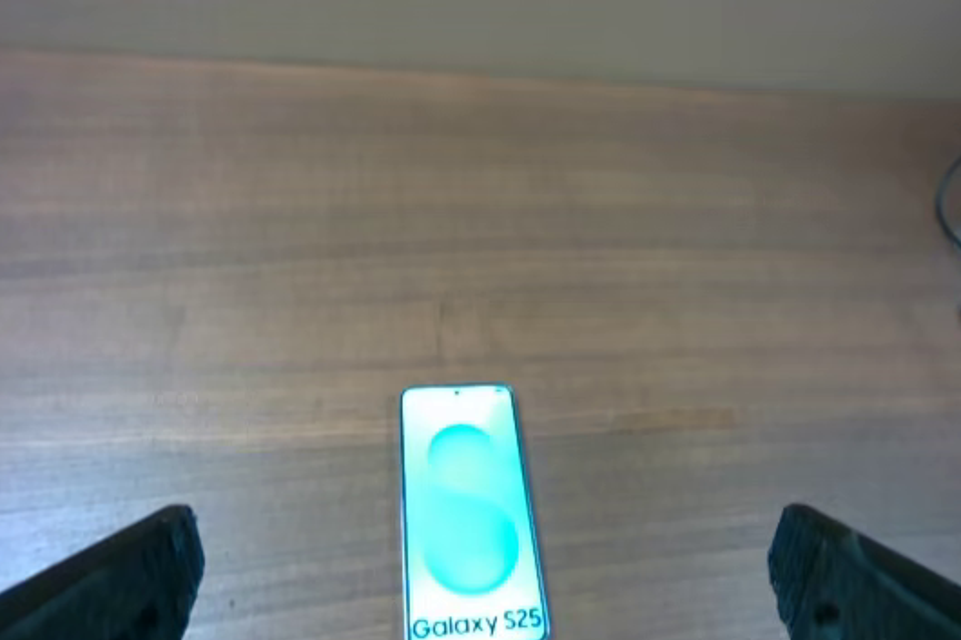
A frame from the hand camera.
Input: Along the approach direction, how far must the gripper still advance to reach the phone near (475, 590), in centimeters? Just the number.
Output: 13.7
